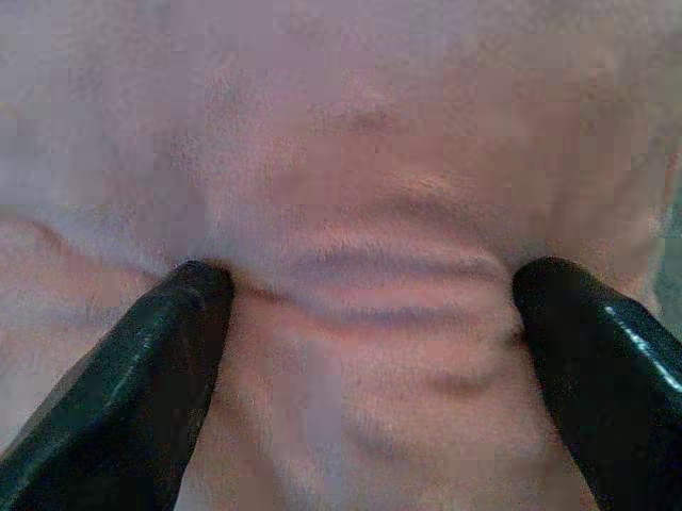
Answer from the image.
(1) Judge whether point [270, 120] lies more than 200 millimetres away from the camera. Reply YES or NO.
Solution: NO
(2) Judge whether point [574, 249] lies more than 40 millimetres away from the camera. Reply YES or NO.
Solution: YES
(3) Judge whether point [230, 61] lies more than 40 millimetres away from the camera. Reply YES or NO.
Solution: YES
